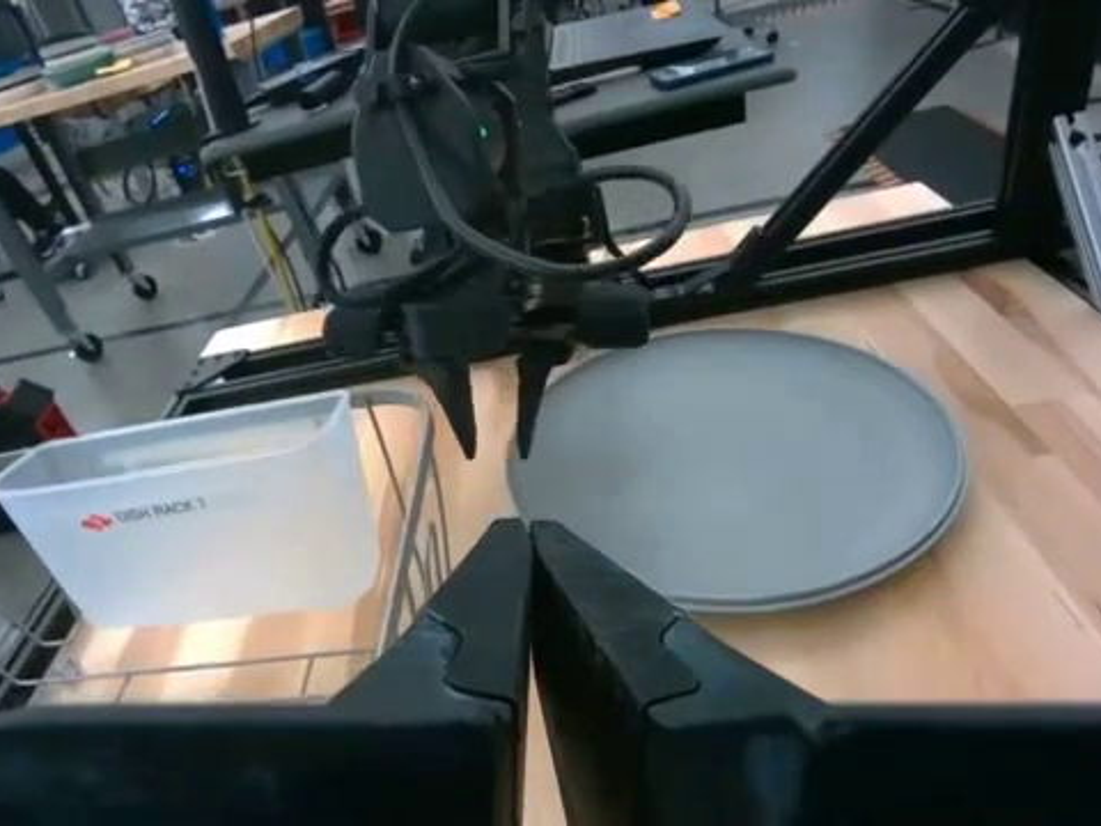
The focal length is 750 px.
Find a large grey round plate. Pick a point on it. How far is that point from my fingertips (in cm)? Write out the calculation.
Where the fingertips would meet: at (529, 550), depth ~ 11.0 cm
Large grey round plate: at (746, 460), depth ~ 47.4 cm
Ahead = object depth - fingertip depth = 47.4 - 11.0 = 36.4 cm
Right of the fingertips ~ 17.3 cm
Down from the fingertips ~ 0.6 cm
Distance = sqrt(ahead**2 + right**2 + down**2) = sqrt(36.4**2 + 17.3**2 + 0.6**2) = 40.3 cm
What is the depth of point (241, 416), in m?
0.396
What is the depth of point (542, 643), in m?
0.090
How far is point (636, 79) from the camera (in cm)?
103.0
